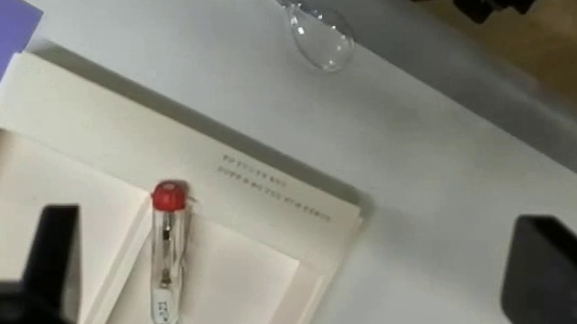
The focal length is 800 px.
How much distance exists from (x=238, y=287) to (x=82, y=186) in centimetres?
9.5

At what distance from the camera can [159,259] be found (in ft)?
1.221

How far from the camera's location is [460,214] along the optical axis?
17.70 inches

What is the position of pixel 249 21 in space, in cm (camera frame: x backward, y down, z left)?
(-39.7, -7.0, 2.0)

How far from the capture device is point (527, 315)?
6.43 inches

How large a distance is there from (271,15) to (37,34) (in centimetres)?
11.6

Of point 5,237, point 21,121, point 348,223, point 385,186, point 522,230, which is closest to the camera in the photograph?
point 522,230

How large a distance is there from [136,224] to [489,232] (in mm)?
195

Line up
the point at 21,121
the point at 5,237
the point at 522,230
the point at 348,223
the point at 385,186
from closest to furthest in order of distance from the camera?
the point at 522,230 < the point at 21,121 < the point at 5,237 < the point at 348,223 < the point at 385,186

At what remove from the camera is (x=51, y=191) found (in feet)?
1.224

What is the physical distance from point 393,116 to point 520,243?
0.263 m

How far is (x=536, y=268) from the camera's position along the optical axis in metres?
0.159

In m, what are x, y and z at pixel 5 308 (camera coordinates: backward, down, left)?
(-0.110, 0.021, 0.041)

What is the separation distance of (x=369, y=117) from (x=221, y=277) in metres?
0.113

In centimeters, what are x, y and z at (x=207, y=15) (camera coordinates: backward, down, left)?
(-39.0, -7.2, 4.0)

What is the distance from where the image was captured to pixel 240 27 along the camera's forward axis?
0.396 metres

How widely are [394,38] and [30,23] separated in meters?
0.185

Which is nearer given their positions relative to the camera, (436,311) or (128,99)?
(128,99)

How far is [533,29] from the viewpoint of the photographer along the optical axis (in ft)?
4.295

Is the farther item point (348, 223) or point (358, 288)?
point (358, 288)

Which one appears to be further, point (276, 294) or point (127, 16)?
point (276, 294)

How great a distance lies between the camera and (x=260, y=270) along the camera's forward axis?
40.9 cm

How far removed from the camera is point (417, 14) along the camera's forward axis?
0.428m
